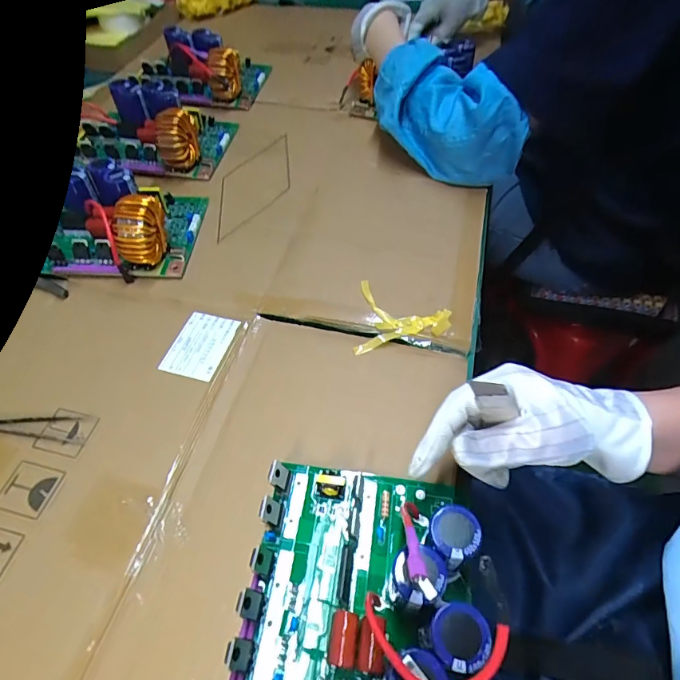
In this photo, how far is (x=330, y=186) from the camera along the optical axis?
1.821ft

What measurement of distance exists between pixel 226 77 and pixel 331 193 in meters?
0.25

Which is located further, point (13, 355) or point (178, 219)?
point (178, 219)

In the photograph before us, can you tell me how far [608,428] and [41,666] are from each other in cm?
37.8

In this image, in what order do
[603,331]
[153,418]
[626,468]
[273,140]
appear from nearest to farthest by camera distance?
[626,468]
[153,418]
[273,140]
[603,331]

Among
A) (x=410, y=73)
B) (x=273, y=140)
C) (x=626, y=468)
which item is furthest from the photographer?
(x=273, y=140)

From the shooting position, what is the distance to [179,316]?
431 millimetres

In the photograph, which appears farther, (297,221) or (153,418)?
(297,221)

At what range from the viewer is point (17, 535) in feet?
1.03

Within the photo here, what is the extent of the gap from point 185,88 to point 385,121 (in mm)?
315

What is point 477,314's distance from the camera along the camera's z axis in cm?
43.0

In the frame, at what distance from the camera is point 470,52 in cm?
63.8

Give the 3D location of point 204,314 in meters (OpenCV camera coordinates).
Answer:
(-0.129, -0.024, 0.431)

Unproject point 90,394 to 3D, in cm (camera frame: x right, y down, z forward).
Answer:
(-20.9, 4.6, 37.8)

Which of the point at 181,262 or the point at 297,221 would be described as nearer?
the point at 181,262

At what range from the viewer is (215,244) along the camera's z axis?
0.49 metres

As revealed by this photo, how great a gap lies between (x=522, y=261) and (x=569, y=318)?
12.9 centimetres

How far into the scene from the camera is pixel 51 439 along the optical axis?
356 millimetres

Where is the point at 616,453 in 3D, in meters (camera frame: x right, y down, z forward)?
(0.175, 0.072, 0.286)

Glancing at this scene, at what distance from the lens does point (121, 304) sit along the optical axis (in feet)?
1.45

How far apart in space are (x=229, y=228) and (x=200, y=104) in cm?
28.4

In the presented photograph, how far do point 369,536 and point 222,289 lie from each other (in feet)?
0.88

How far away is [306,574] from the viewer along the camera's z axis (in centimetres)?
29.0
